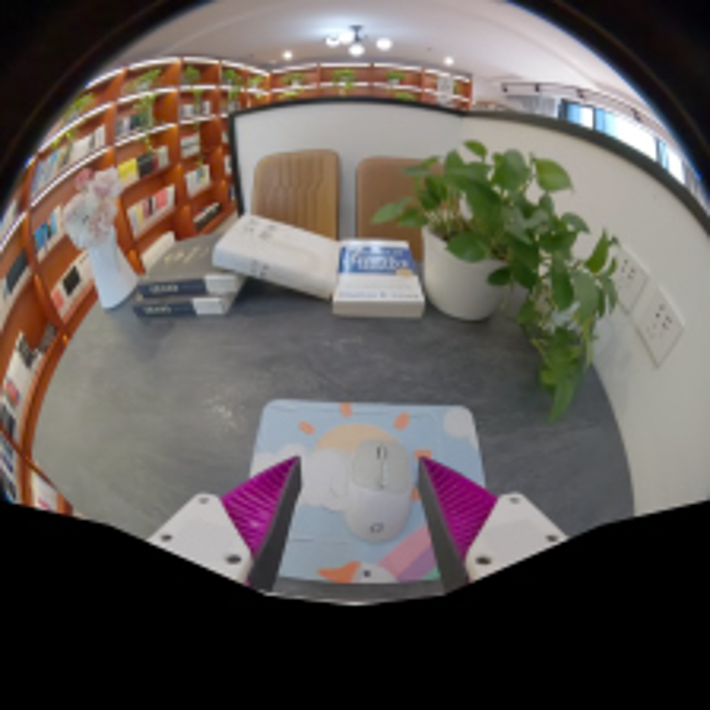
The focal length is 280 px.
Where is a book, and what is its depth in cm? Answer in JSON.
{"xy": [375, 277], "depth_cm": 45.2}
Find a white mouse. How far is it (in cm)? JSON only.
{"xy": [381, 483], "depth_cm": 23.8}
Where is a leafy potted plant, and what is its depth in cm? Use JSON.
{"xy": [483, 213], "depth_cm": 22.9}
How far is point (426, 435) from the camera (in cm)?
29.9
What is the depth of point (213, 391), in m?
0.333
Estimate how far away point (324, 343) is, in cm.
39.1
